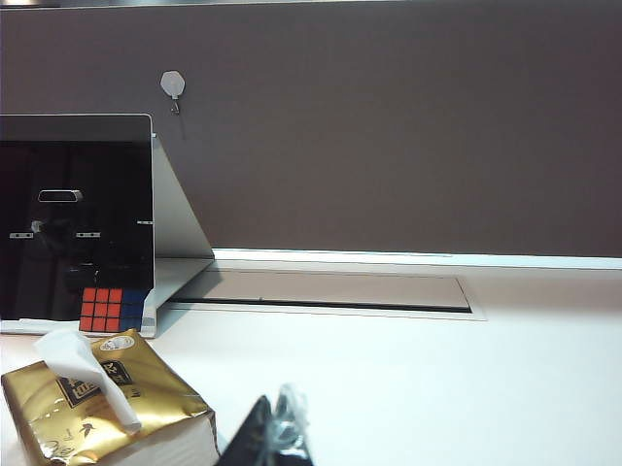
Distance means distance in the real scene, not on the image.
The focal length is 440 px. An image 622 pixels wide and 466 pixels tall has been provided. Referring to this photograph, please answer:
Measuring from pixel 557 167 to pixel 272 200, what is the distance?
0.38m

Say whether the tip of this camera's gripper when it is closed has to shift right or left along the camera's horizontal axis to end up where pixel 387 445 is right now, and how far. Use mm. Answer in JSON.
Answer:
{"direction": "right", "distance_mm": 61}

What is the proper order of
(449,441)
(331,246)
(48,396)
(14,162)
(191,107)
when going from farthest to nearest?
(331,246), (191,107), (14,162), (449,441), (48,396)

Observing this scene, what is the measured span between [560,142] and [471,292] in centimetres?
22.1

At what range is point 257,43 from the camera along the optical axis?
0.55m

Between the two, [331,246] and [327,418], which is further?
[331,246]

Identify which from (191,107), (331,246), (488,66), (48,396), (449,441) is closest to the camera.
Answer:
(48,396)

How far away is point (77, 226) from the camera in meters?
0.46

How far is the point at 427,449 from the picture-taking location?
0.32 m

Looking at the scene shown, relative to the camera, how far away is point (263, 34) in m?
0.54

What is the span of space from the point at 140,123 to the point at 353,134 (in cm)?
26.2

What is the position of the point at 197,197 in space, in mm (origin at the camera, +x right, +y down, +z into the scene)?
(-169, -48, 629)

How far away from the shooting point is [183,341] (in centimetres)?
46.1

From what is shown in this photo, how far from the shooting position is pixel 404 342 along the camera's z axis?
456 mm

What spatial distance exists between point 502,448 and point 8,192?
0.52 m

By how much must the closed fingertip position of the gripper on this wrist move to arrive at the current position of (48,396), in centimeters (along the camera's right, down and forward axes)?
(-16.4, 6.9, 19.0)

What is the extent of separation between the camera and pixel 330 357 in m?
0.43

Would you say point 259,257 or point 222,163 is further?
point 259,257

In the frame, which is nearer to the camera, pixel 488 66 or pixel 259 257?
pixel 488 66

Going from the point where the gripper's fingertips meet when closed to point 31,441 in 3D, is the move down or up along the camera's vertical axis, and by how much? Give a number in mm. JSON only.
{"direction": "down", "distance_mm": 84}

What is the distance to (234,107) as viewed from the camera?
0.58m

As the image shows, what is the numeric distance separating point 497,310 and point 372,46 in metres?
0.35

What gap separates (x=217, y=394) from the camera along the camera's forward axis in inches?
15.04

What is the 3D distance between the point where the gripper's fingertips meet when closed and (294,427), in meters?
0.28

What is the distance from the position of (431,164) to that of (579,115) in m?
0.18

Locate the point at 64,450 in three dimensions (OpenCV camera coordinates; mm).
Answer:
(-139, 121, 244)

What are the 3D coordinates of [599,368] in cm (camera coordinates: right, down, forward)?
(26.4, 12.8, 41.4)
